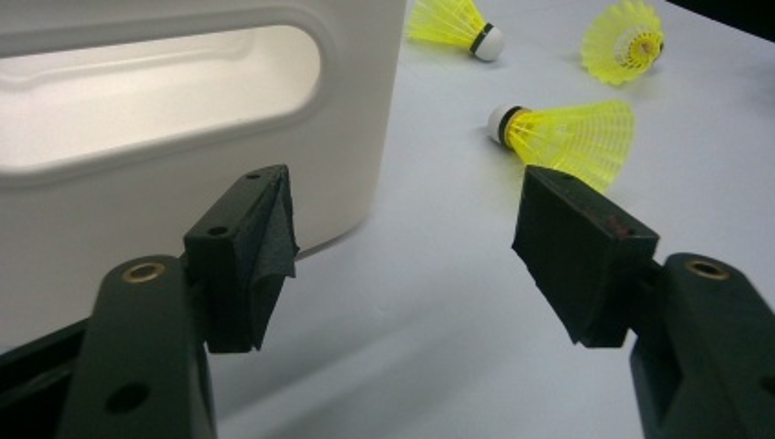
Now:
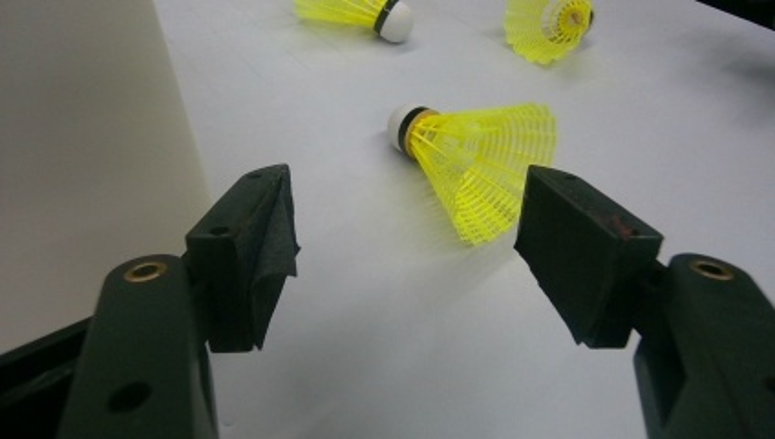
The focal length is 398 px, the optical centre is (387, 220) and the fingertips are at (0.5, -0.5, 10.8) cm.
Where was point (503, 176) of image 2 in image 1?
[583, 165]
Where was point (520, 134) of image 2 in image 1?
[601, 129]
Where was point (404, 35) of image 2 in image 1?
[495, 55]
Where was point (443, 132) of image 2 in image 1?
[536, 127]
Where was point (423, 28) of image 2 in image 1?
[510, 51]
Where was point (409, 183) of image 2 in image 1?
[505, 166]
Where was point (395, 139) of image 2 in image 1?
[495, 132]
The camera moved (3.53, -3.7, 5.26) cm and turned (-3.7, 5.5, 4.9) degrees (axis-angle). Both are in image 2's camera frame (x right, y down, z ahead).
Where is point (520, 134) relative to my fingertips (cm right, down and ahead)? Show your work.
Same point in image 1: (601, 129)
Lens distortion: small
Without the rotation = (601, 129) rotated by (3.7, -5.5, -4.9) degrees = (548, 90)
Shift in y = 90 - 134 = -44 px
Pixels from centre = 90 - 220 = -130 px
Depth = (focal length × move down - pixels from centre × move ahead) / shift = (398 × (-3.7) - (-130) × 5.26) / (-44) = (-1472.6 - (-683.8)) / (-44) = -788.8 / (-44) = 17.9 cm
Right of the camera = (x - centre x) × depth / focal length = (520 - 387) × 17.9 / 398 = 6.0 cm
Down from the camera = (y - centre y) × depth / focal length = (134 - 220) × 17.9 / 398 = -3.9 cm
Offset = (right, down, depth) - fingertips = (6.0, -3.9, 17.9) - (0.5, -0.5, 10.8) = (5.5, -3.4, 7.1) cm
Between the fingers? no
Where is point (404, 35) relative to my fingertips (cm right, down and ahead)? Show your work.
Same point in image 1: (495, 55)
Lens distortion: small
Without the rotation = (495, 55) rotated by (3.7, -5.5, -4.9) degrees = (442, 20)
Shift in x = 442 - 404 = 38 px
Pixels from centre = 442 - 387 = 55 px
Depth = (focal length × move right - pixels from centre × move ahead) / shift = (398 × 3.53 - 55 × 5.26) / 38 = (1404.94 - 289.3) / 38 = 1115.64 / 38 = 29.4 cm
Right of the camera = (x - centre x) × depth / focal length = (404 - 387) × 29.4 / 398 = 1.3 cm
Down from the camera = (y - centre y) × depth / focal length = (35 - 220) × 29.4 / 398 = -13.7 cm
Offset = (right, down, depth) - fingertips = (1.3, -13.7, 29.4) - (0.5, -0.5, 10.8) = (0.8, -13.2, 18.6) cm
Between the fingers? no
